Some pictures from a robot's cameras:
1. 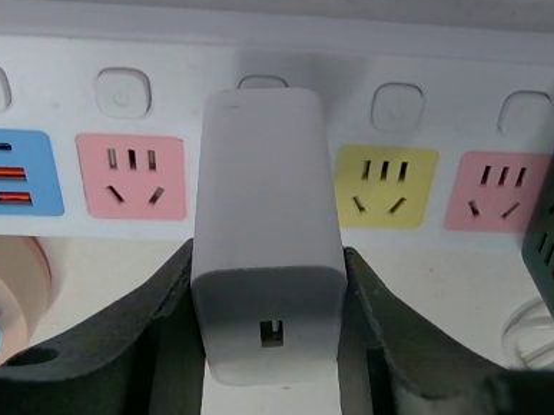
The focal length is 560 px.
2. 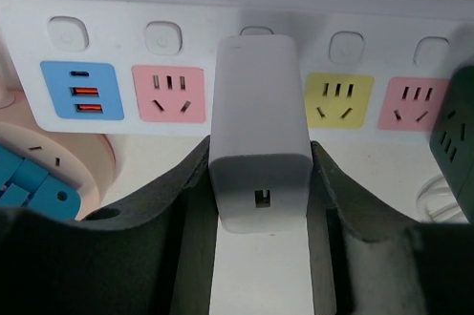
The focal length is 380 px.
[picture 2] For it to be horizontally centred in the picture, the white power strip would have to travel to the right.
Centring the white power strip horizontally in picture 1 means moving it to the right.
